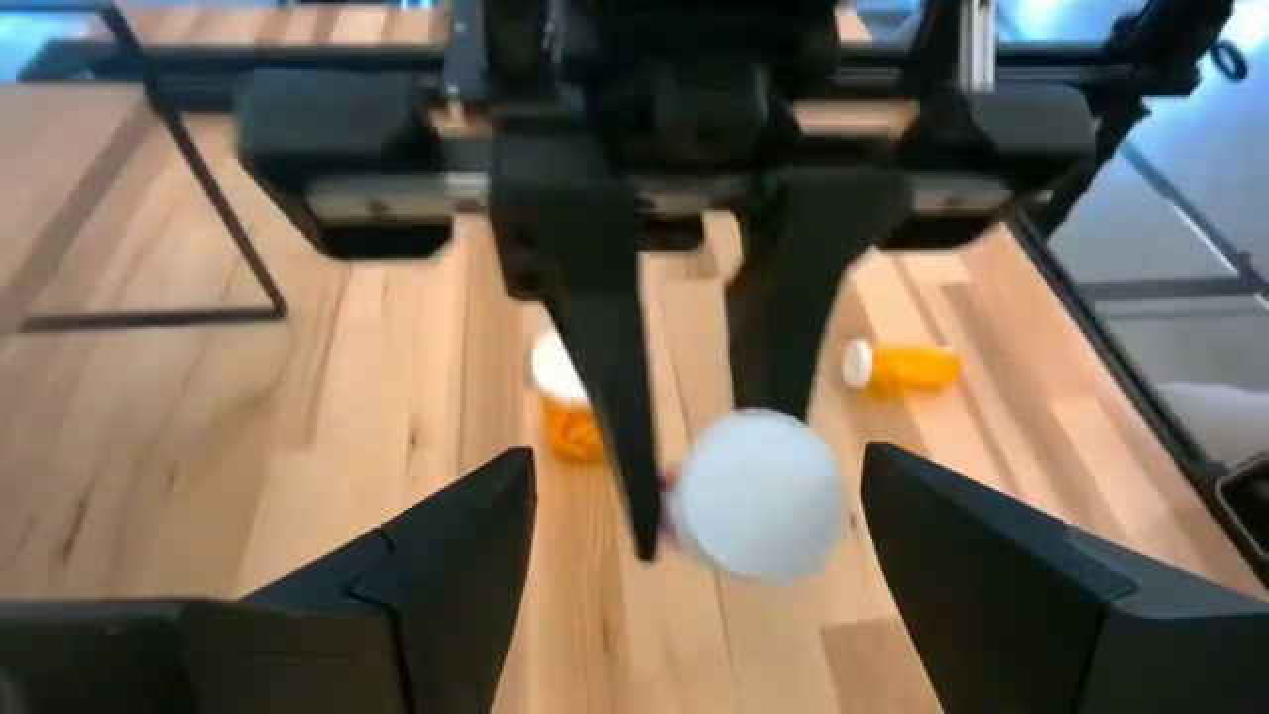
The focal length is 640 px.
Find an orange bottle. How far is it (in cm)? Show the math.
Pixel: (887, 367)
Edges: (843, 363), (959, 372)
Size in the image = √((959 - 843)² + (372 - 363)²) = 116 px
True size ≈ 7.0 cm
Depth = focal length · true size / size in the image = 640 · 7.0 / 116 = 38.6 cm
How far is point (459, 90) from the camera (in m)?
0.515
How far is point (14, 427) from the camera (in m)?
0.333
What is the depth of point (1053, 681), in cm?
6.4
